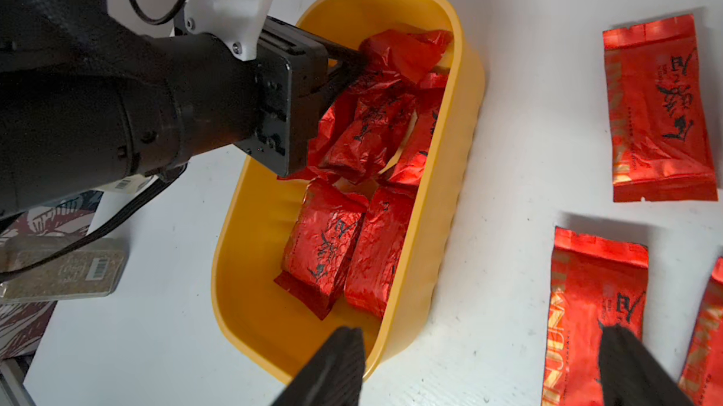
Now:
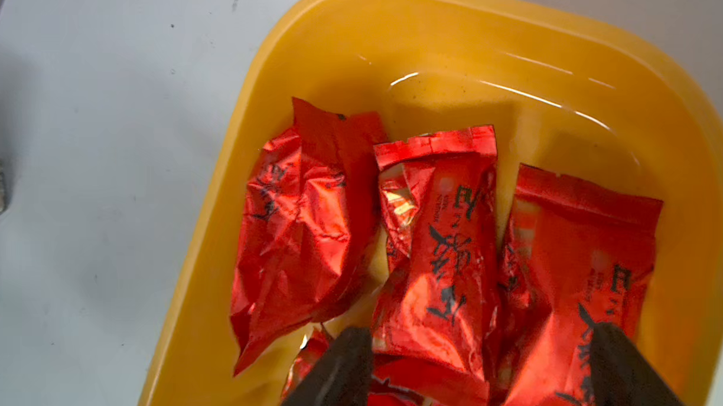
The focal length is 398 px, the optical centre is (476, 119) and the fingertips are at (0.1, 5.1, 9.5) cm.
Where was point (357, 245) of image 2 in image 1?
[344, 111]
